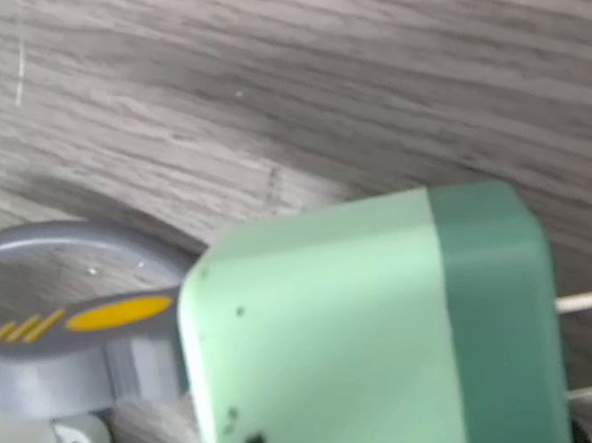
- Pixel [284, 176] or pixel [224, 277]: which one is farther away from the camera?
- pixel [284, 176]
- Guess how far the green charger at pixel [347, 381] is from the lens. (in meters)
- 0.071 meters
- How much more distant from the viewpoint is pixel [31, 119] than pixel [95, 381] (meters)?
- 0.034 meters
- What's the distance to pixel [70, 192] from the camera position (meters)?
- 0.132 meters
